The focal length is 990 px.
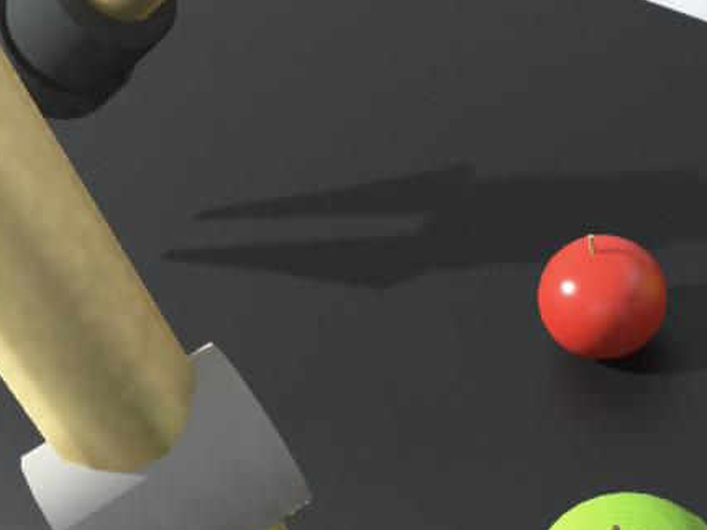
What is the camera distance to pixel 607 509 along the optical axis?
34.2cm

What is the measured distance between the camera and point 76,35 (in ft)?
1.571

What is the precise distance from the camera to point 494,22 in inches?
31.90

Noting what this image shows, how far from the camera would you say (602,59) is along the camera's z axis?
0.715 meters

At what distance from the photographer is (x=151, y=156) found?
0.800 m

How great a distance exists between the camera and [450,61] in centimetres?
78.0

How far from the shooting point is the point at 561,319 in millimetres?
466

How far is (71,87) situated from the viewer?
1.710 ft

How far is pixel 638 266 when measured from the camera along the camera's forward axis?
1.508 feet
